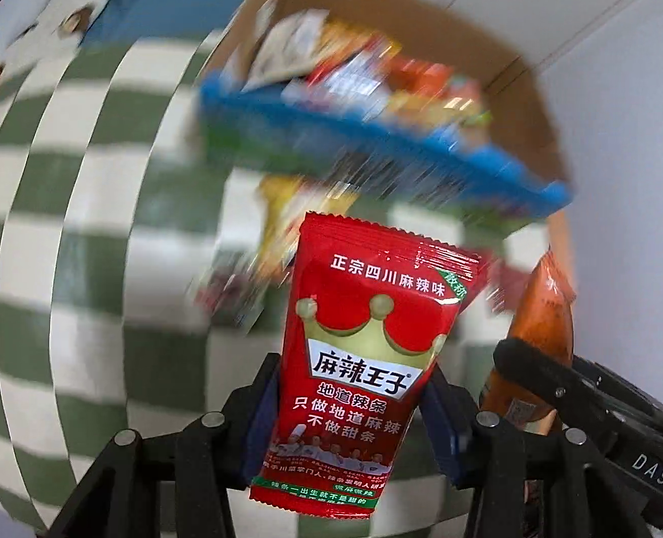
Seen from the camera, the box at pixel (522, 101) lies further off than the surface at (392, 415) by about 9 inches.
